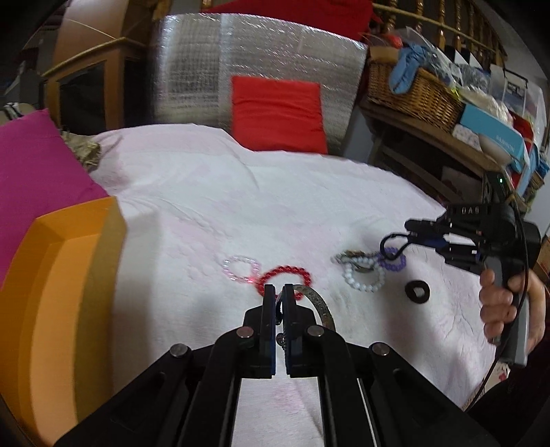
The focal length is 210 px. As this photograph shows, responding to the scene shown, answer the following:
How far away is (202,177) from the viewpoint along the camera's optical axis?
1.472ft

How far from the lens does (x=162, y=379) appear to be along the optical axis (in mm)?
49

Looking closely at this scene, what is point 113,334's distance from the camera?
158mm

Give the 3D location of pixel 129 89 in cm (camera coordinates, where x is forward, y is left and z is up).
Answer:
(55.4, 59.7, 60.2)

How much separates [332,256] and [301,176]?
0.272m

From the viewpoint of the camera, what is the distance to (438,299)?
0.254m

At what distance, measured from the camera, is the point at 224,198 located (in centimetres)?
38.2

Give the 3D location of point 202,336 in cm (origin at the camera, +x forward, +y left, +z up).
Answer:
(18.6, 7.2, -10.0)

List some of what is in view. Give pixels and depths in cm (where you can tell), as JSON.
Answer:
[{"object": "black ring", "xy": [417, 291]}, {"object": "magenta cushion", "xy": [38, 162]}, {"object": "white bedspread", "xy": [206, 206], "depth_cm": 35.5}, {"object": "silver metal bangle", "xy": [318, 303]}, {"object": "red bead bracelet", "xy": [285, 273]}, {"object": "silver foil panel", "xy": [193, 69], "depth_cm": 66.3}]

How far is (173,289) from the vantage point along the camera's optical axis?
22.0 cm

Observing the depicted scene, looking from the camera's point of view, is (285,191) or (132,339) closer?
(132,339)

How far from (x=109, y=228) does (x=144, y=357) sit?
0.532ft

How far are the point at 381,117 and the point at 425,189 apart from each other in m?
0.413

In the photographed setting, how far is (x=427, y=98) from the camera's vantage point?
0.519 m

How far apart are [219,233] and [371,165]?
1.171m

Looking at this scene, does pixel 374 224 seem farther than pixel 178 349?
Yes

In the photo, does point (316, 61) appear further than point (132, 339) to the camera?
Yes

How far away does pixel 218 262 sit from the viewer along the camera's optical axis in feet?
0.874
